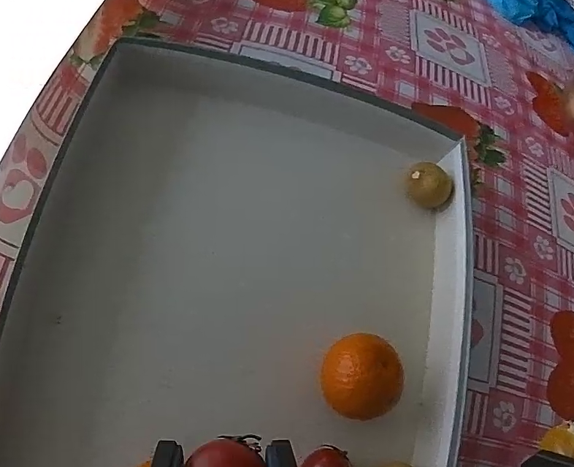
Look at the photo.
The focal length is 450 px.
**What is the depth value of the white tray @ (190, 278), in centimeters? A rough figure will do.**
Its depth is about 22 cm.

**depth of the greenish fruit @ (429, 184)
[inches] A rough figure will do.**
Estimated at 10 in.

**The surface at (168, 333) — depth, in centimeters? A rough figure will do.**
21 cm.

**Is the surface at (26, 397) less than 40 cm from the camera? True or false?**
True.

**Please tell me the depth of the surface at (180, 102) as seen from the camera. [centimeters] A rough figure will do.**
Roughly 27 cm from the viewpoint.

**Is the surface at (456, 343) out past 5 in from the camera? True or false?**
True.

